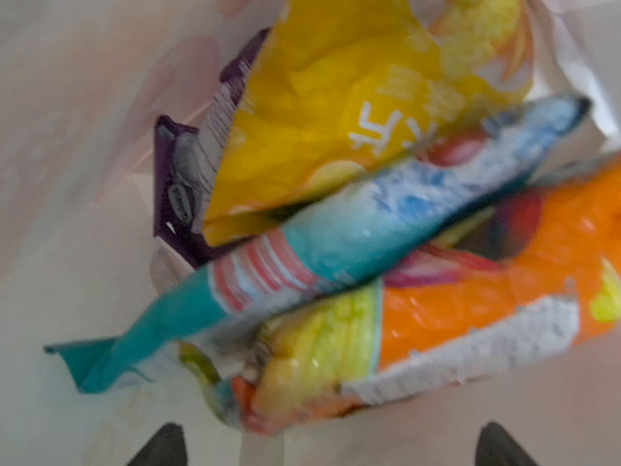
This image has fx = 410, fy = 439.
To center the yellow packet on the gripper's axis, what sideways and vertical motion is required?
=> 0.9 inches right; 2.9 inches up
From where this photo was taken, how far away is the yellow packet?
=> 4.8 inches
